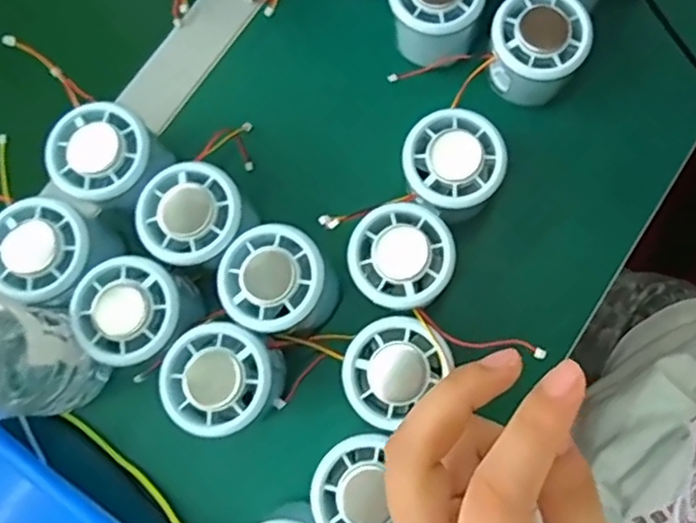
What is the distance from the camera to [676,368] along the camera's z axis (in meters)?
0.45

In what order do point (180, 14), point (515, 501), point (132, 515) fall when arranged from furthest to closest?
point (180, 14) > point (132, 515) > point (515, 501)

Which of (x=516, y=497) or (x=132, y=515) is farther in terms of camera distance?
(x=132, y=515)

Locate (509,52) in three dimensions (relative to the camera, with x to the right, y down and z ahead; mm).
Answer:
(94, -122, 357)

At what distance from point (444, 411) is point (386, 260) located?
5.92 inches

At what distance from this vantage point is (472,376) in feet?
0.68

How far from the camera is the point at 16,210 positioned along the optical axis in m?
0.37

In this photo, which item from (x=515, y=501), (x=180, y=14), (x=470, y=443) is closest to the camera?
(x=515, y=501)

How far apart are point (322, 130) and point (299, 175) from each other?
3.6 centimetres

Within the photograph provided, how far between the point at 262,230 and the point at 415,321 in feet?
0.32

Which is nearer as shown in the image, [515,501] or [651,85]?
[515,501]

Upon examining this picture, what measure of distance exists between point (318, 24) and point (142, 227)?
18.7 centimetres

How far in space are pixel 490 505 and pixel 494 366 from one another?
44mm

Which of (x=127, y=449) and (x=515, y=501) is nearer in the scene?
(x=515, y=501)

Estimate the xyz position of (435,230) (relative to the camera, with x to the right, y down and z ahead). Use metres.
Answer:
(0.048, -0.017, 0.346)

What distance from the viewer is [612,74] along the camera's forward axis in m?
0.40

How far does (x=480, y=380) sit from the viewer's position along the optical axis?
20.6cm

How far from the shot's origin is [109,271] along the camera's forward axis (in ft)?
1.18

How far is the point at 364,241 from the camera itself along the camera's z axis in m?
0.35

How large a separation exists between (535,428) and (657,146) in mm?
302

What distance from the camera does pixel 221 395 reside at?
0.34 metres

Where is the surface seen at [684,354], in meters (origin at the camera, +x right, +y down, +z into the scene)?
(0.247, 0.069, 0.453)

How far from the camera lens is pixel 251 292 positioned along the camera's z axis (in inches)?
13.71
